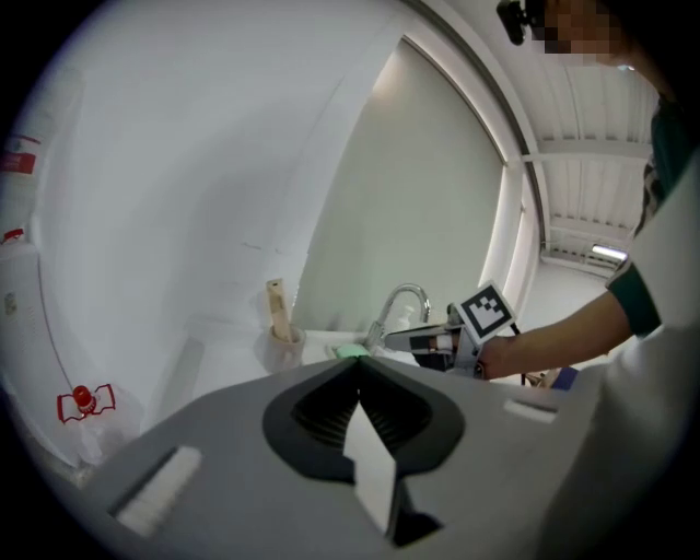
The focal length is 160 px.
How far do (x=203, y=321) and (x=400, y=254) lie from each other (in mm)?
746

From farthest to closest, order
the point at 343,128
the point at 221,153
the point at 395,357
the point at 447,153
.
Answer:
the point at 447,153 > the point at 395,357 > the point at 343,128 > the point at 221,153

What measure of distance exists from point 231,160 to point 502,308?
0.556m

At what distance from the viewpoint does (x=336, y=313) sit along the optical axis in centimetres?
65.0

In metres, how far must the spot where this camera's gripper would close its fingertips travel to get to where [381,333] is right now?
0.402

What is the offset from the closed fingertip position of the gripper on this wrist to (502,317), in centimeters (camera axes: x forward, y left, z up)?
(5.4, -18.4, 0.4)

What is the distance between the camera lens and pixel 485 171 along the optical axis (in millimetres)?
1000

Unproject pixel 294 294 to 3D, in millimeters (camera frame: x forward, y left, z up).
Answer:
(405, 145, -40)

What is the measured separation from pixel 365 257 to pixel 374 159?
0.404m

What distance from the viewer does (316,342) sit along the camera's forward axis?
437 mm

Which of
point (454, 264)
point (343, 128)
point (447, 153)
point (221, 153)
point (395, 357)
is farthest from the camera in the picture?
point (454, 264)

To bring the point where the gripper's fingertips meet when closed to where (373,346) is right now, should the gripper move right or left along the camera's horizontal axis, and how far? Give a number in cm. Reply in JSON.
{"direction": "right", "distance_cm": 5.9}

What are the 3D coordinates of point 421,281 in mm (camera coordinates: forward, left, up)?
(855, -378, -15)

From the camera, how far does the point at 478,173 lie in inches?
37.50

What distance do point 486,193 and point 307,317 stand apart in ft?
5.306

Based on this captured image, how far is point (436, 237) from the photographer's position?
84.1 centimetres

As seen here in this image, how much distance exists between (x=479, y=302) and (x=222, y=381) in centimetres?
44.7

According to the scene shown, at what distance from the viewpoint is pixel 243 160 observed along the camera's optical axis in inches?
10.92

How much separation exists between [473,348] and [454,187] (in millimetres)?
1035

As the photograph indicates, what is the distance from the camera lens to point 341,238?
1.935 ft

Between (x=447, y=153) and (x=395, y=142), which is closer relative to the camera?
(x=395, y=142)

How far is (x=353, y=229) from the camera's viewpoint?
60.2 centimetres

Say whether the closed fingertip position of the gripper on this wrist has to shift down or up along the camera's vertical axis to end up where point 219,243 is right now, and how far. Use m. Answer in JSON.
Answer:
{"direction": "up", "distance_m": 0.132}

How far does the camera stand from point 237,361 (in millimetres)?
298

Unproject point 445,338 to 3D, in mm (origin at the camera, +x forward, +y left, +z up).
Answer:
(209, -133, -85)

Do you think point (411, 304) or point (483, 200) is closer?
point (411, 304)

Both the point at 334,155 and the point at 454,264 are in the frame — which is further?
the point at 454,264
